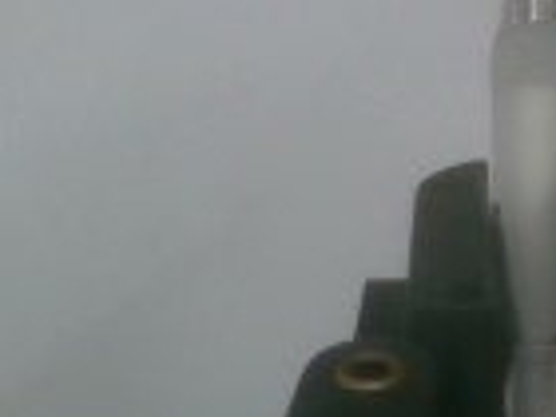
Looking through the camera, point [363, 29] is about 27.7 centimetres away.
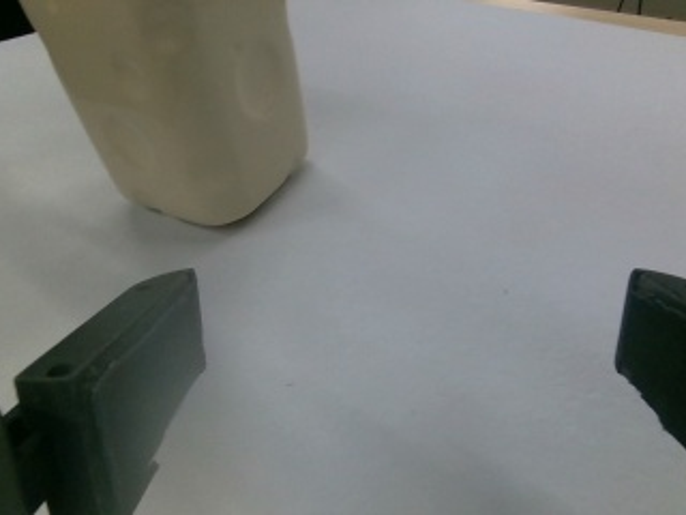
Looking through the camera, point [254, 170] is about 21.0 centimetres away.
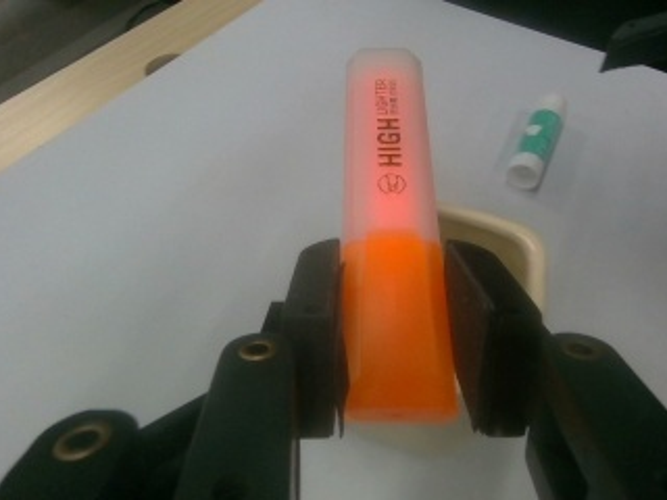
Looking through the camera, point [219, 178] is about 34.9 centimetres away.
